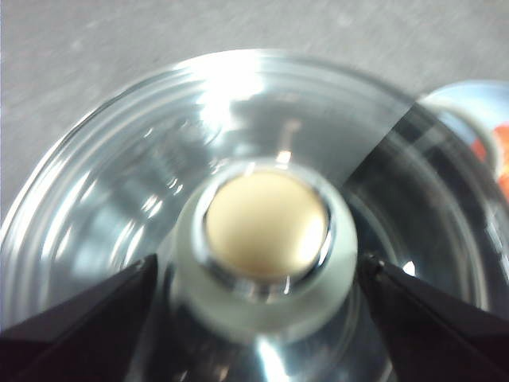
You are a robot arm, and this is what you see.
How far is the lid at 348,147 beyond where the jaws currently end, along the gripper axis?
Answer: 4.0 in
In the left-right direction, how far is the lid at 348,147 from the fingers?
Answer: Right 2.1 in
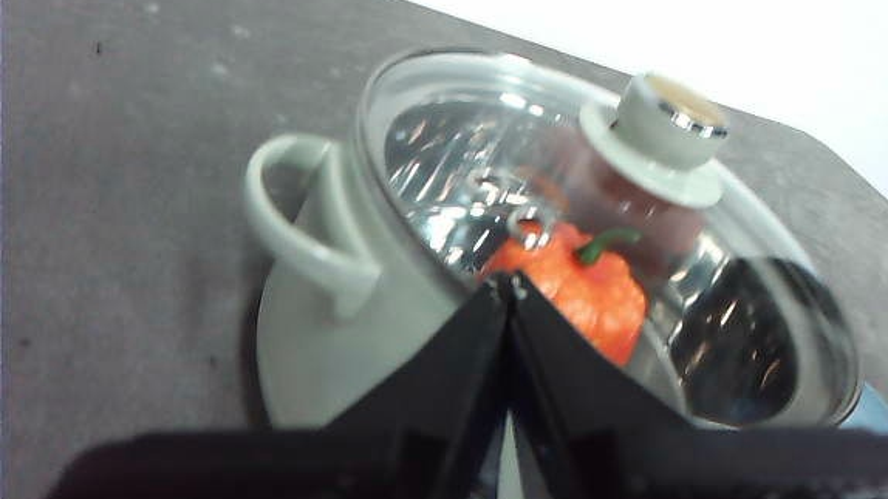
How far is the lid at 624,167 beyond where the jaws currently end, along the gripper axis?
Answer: 5.7 in
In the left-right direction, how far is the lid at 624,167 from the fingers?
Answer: Right 1.8 in
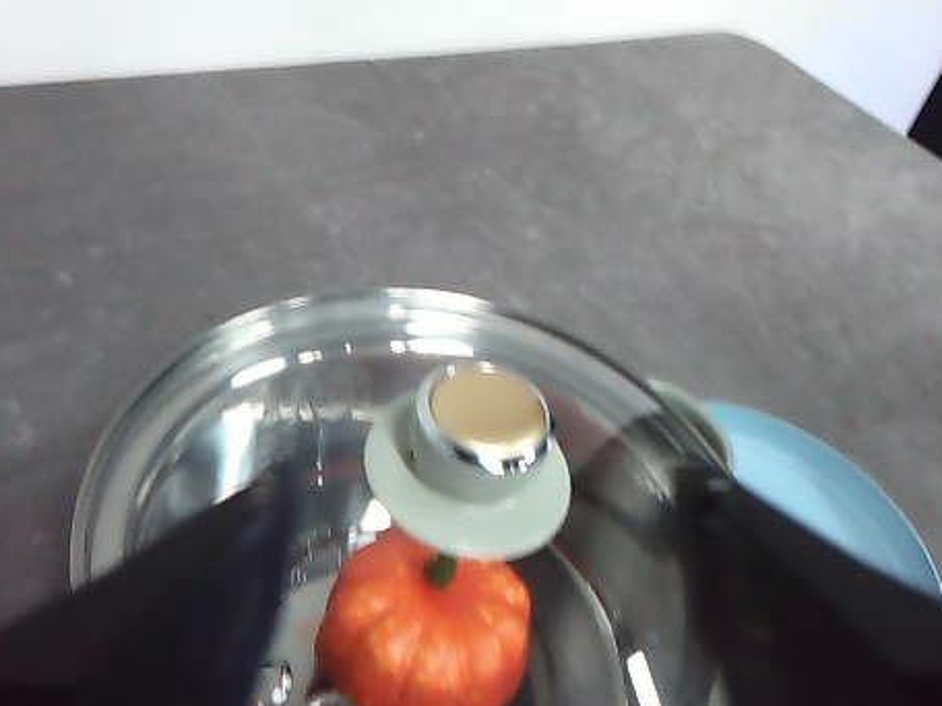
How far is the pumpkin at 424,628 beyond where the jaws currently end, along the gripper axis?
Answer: 6.0 in
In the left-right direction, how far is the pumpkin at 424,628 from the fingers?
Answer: Left 0.9 in
